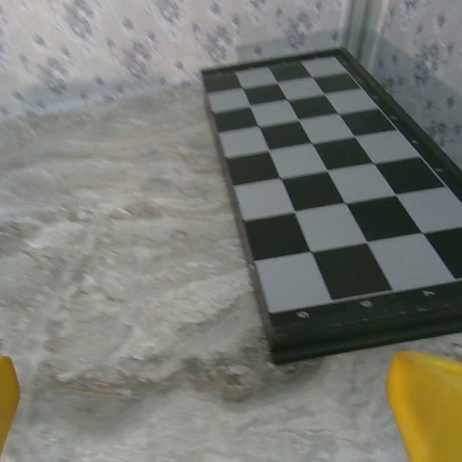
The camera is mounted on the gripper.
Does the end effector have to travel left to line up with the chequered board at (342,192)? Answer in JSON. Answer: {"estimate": false}
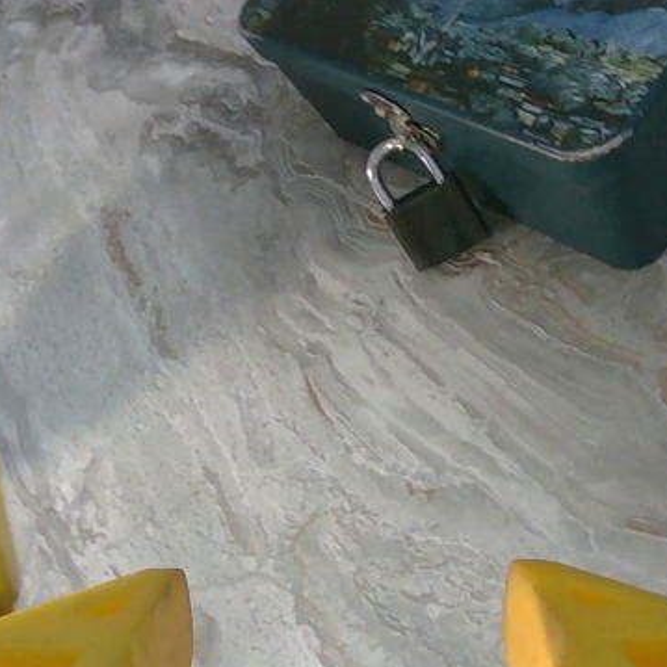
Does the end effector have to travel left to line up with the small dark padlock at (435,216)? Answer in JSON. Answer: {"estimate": false}
